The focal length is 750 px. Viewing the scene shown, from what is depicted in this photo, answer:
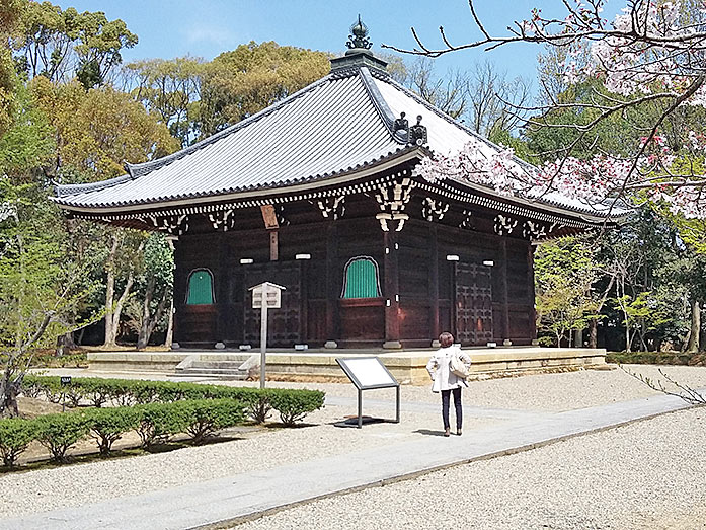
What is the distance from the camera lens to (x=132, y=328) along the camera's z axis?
45.3m

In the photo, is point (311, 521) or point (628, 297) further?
point (628, 297)

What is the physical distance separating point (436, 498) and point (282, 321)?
46.7 feet

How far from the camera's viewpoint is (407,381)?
16312 millimetres

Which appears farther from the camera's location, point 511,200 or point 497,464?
point 511,200

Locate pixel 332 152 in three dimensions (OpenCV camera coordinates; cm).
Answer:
(-53, -296, 1964)

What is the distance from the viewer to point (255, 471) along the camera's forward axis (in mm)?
7418

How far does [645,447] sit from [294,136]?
15677 millimetres

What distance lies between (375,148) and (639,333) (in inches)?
889

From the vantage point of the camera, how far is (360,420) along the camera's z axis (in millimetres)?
10508

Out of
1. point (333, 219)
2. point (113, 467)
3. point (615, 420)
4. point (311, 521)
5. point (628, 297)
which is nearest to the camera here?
point (311, 521)

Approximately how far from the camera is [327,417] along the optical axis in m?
11.8

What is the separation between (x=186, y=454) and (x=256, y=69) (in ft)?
130

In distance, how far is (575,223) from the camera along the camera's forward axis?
23078 millimetres

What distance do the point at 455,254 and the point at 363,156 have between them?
4120 millimetres

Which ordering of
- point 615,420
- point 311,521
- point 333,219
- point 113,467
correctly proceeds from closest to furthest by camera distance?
point 311,521, point 113,467, point 615,420, point 333,219

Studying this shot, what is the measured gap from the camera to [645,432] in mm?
10219

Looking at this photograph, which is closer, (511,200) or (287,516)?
(287,516)

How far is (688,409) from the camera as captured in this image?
12641 mm

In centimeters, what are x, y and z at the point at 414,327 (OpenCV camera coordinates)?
(158, 160, 1900)

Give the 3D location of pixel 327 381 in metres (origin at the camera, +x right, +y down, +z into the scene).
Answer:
(-0.59, 2.70, 17.30)

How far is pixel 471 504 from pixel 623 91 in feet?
11.6

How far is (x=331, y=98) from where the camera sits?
24.2 metres
